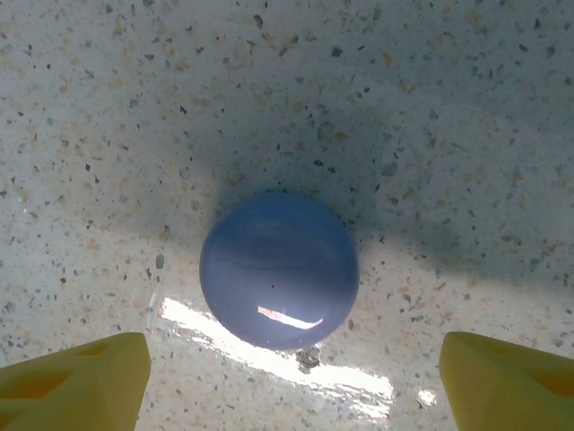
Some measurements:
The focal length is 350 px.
end effector tip to the charging case @ (278, 269) distance: 22 millimetres
